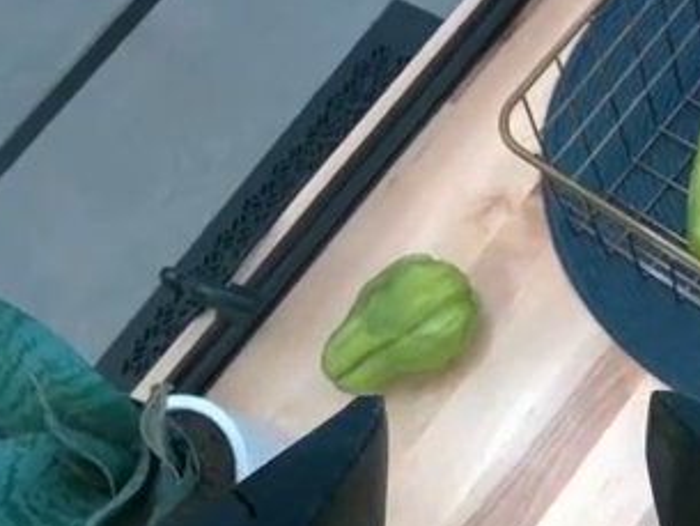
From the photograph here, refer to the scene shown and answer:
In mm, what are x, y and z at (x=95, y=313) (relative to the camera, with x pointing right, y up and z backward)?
(-537, -111, -1671)

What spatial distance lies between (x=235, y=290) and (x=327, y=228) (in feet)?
0.246

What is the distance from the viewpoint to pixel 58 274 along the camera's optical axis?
1750 millimetres

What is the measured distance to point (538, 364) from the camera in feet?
1.460

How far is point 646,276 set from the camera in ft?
1.442

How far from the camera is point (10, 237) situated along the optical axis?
1.846m

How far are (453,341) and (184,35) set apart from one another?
164.8 cm

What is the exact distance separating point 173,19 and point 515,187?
1.628 metres

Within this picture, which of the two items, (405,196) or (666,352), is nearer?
(666,352)

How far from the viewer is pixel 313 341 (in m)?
0.504

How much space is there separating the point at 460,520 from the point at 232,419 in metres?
0.144

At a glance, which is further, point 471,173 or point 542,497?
point 471,173

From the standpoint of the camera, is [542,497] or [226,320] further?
[226,320]

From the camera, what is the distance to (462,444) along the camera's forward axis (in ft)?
1.450

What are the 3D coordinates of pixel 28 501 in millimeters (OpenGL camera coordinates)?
(-135, -102, -330)

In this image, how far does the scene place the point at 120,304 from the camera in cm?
165.8

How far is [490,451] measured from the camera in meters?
0.435

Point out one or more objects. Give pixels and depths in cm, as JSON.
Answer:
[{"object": "spiky potted plant", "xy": [5, 396], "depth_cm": 34.8}, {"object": "pale green fruit", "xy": [398, 322], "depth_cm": 43.0}]
